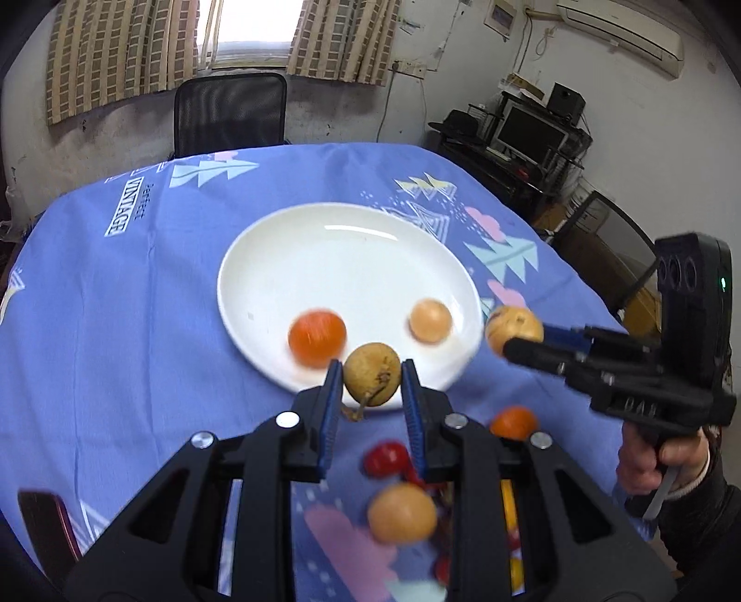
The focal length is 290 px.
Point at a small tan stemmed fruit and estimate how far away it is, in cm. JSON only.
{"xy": [372, 374], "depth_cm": 10.8}
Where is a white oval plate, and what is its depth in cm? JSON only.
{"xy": [348, 260], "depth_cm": 32.2}
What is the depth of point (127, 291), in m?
0.217
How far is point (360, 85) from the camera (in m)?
1.130
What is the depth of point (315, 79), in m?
1.021
